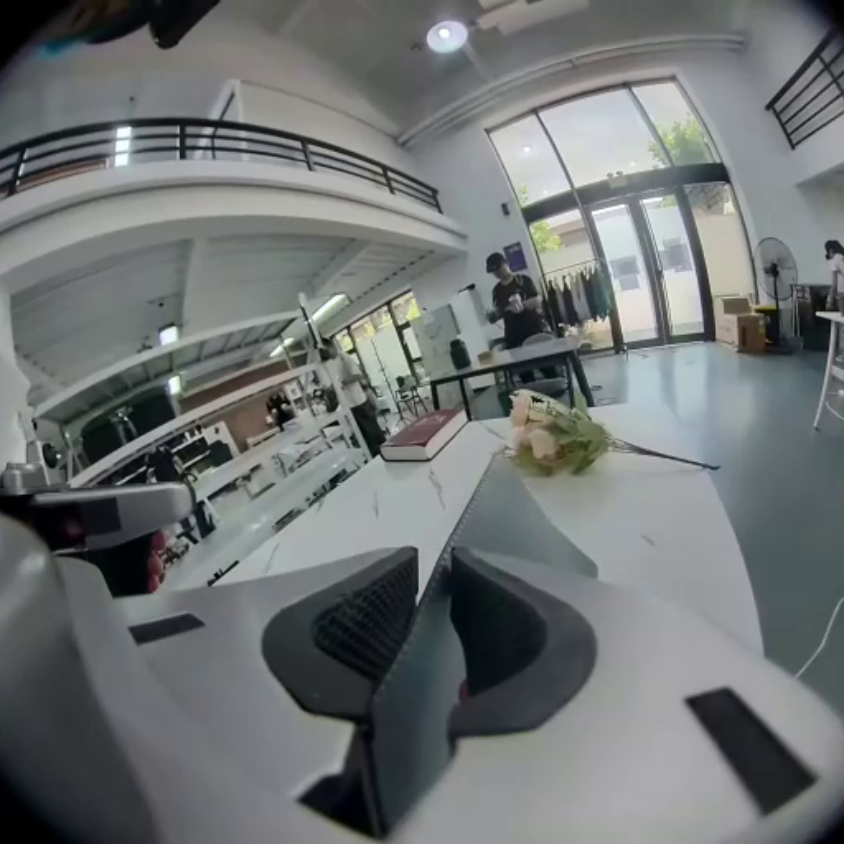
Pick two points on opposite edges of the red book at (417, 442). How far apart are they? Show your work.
Real span: about 23.7 cm
Edge pixels: (392, 461), (464, 410)
Apparent span = sqrt((464 - 392)^2 + (461 - 410)^2) = 88 px
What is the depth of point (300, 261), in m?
2.686
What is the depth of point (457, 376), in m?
1.778
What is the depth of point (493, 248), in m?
3.629
